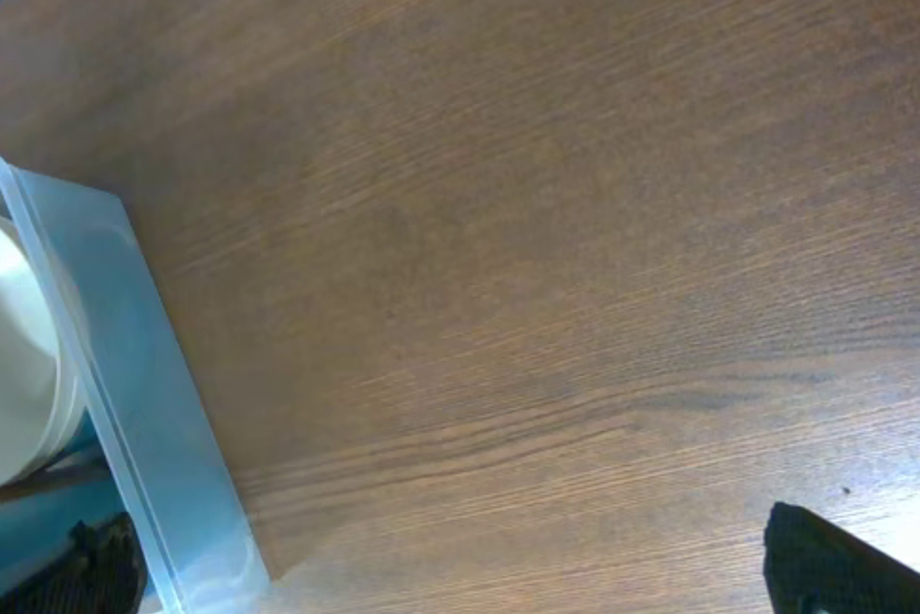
the container at (208, 579) height off gripper centerline, wrist view: Down: 0.213 metres.
the container at (208, 579) lateral offset from the jaws: Left: 0.134 metres.
forward fingertip travel left to the container at (208, 579): 0.188 metres.
